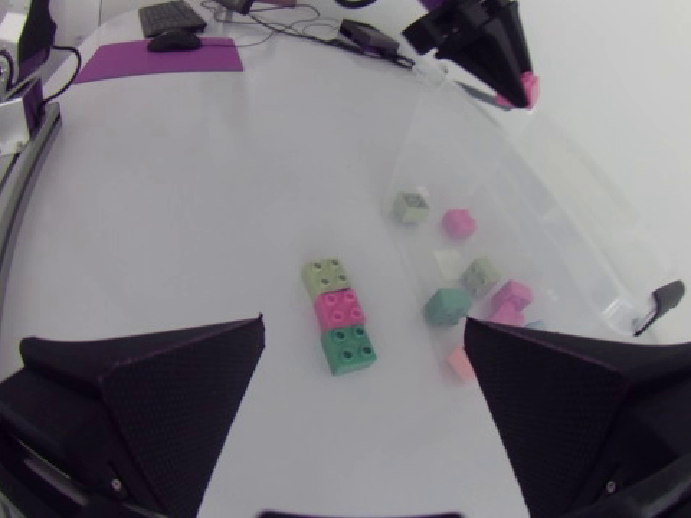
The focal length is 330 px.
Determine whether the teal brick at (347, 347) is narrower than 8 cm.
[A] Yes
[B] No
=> [A]
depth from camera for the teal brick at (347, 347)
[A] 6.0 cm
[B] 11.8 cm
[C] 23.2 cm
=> [C]
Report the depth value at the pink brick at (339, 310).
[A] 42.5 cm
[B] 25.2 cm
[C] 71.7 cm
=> [B]
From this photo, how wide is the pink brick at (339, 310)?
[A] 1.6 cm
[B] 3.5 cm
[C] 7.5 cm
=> [B]
